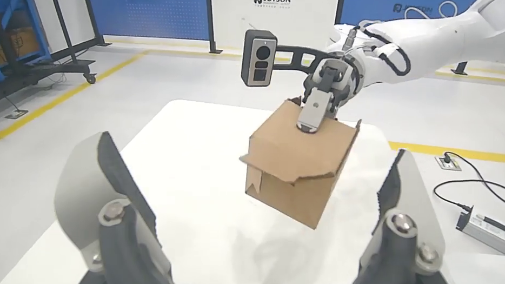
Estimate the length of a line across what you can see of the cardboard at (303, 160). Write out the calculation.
Physical size ≈ 8.2 cm
Edge pixels: (251, 136), (338, 176)
Size in pixels = √((338 - 251)² + (176 - 136)²) = 96 px
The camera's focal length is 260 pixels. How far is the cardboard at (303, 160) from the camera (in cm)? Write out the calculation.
Depth = focal length · physical size / size in pixels = 260 · 8.2 / 96 = 22.2 cm
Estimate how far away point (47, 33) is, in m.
2.556
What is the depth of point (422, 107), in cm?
217.7
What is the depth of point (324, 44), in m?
3.036
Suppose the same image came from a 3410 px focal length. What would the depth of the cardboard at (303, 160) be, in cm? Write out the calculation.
Depth = focal length · physical size / size in pixels = 3410 · 8.2 / 96 = 291.3 cm
